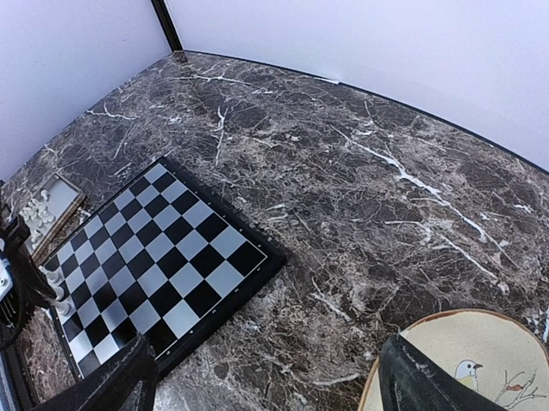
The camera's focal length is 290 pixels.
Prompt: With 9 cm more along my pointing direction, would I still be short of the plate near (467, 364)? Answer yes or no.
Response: No.

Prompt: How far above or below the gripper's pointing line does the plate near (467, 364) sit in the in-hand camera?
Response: Down by 12.6 cm.

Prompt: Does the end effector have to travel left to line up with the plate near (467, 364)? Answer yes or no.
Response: No.

